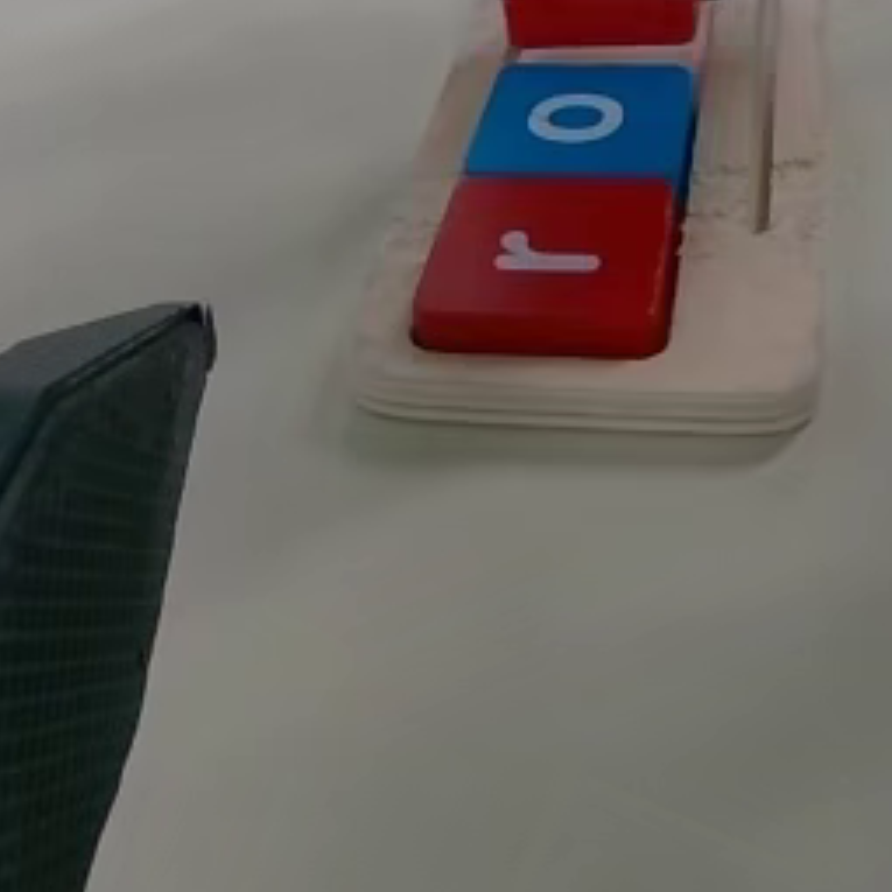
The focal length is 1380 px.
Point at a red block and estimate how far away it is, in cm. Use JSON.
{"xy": [547, 267], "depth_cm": 18.3}
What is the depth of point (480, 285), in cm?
18.1
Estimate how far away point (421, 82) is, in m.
0.239
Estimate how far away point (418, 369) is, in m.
0.178
